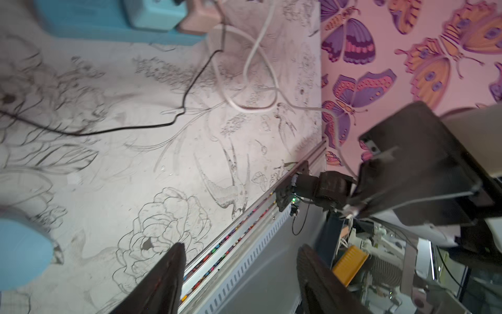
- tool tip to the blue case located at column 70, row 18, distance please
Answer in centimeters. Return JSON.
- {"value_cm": 21}
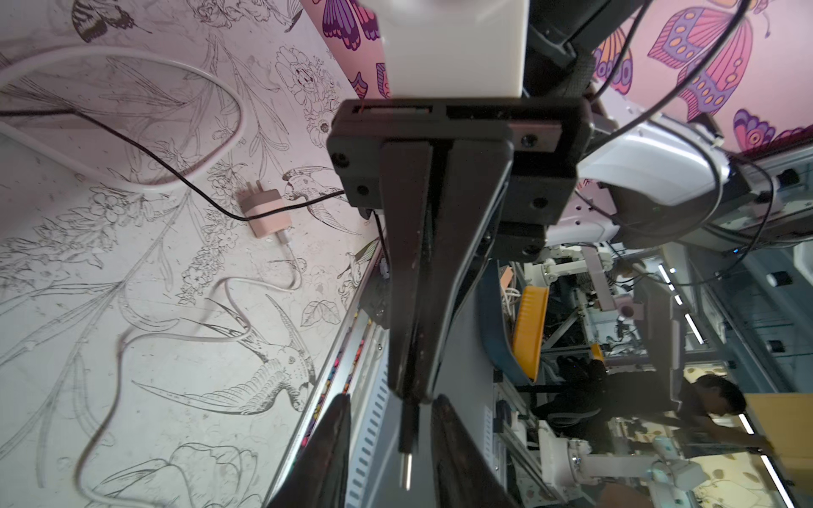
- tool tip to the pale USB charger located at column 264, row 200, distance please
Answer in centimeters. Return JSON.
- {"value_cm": 29}
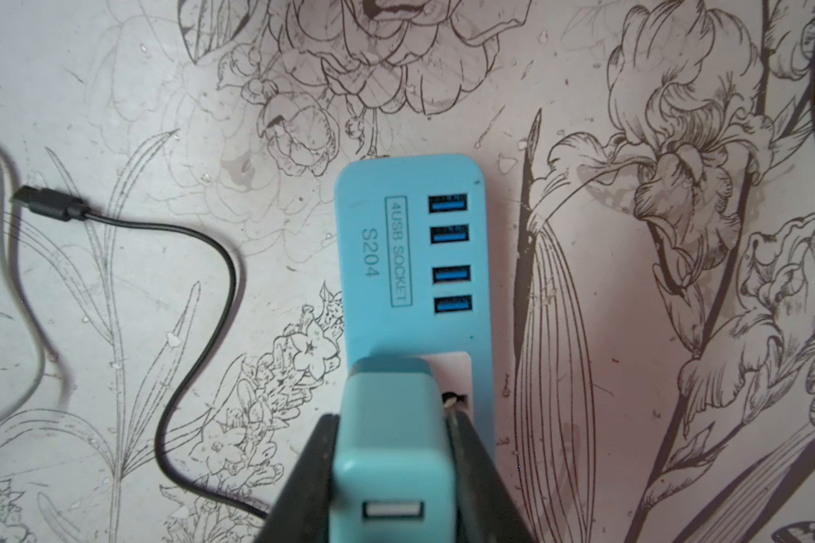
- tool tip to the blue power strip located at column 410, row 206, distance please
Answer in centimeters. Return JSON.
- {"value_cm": 6}
